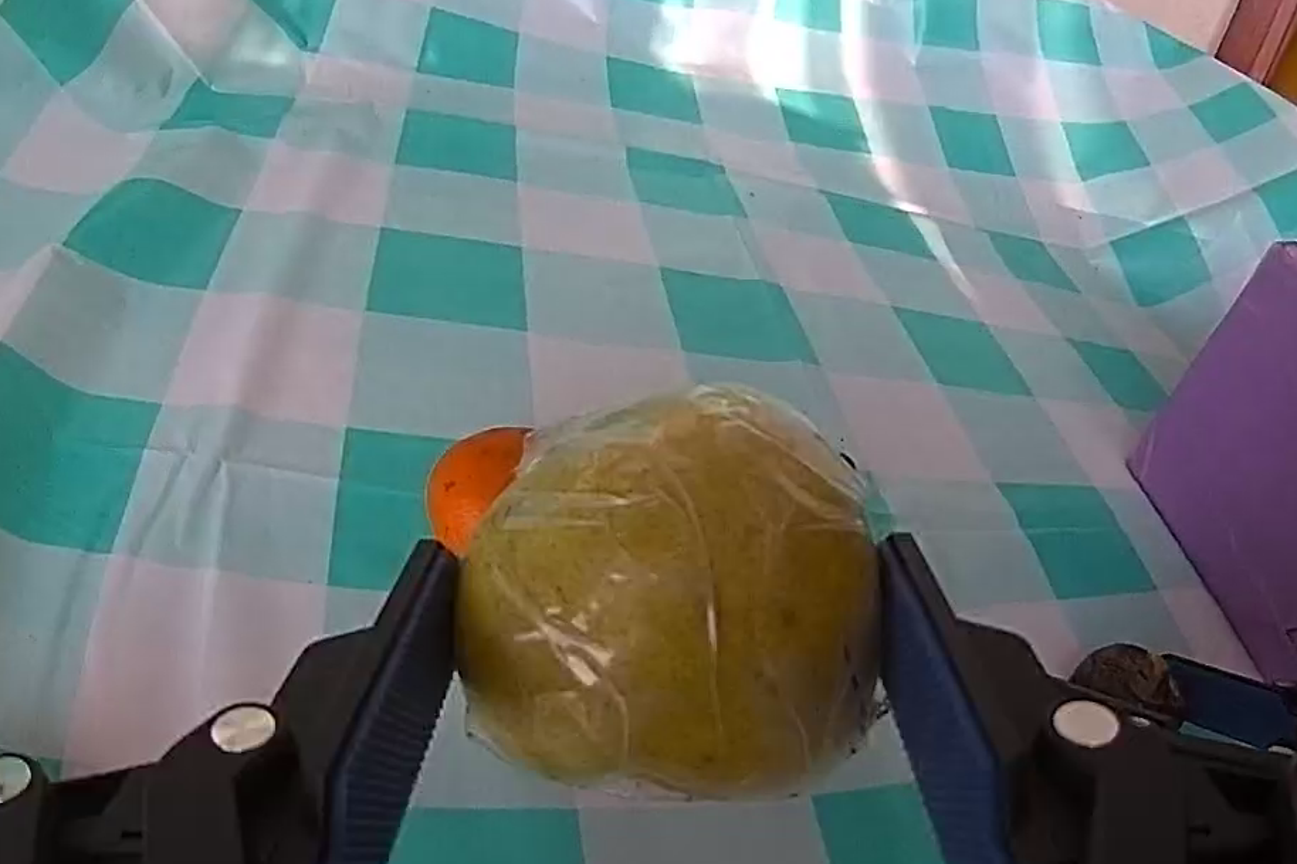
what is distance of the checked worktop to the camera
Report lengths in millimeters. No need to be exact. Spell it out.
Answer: four hundred millimetres
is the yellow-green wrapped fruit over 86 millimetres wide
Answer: no
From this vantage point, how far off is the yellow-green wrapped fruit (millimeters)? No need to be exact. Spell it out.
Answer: ninety-nine millimetres
